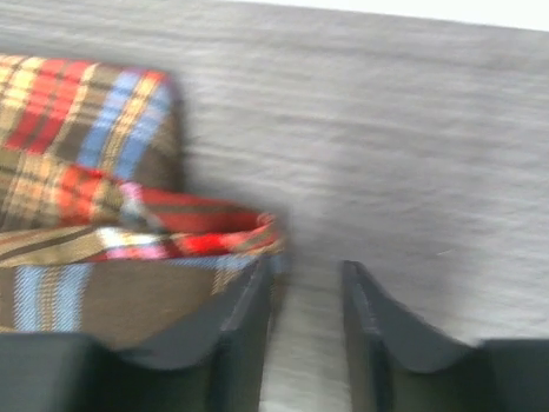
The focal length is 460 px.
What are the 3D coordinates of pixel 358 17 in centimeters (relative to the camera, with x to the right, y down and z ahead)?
(2.9, -6.5, 15.7)

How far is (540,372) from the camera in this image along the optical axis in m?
0.03

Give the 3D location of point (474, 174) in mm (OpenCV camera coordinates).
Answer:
(63, -10, 141)

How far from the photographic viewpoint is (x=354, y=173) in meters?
0.15

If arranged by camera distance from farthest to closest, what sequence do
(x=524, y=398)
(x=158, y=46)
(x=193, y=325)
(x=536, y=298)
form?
(x=158, y=46) > (x=536, y=298) > (x=193, y=325) > (x=524, y=398)

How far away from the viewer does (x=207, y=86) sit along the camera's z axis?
0.17 metres

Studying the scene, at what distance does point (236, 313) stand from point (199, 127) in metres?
0.09

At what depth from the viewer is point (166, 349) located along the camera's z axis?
7.8 cm

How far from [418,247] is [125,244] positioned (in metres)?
0.10

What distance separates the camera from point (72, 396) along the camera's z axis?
0.04 meters

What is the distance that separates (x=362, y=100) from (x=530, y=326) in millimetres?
89

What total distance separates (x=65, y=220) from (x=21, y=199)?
20 millimetres

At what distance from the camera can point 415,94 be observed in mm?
149

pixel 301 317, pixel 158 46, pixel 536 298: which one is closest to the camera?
pixel 536 298

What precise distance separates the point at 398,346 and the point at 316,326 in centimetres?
7.7

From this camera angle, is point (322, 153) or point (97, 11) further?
point (97, 11)

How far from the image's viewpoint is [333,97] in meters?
0.16

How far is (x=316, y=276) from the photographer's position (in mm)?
154

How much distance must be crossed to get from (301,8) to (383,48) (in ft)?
0.11

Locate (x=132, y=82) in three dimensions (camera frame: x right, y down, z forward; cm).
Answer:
(-5.0, -4.3, 16.8)

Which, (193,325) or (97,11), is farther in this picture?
(97,11)

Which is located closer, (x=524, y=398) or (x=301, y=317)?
(x=524, y=398)

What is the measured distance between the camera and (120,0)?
0.19 meters
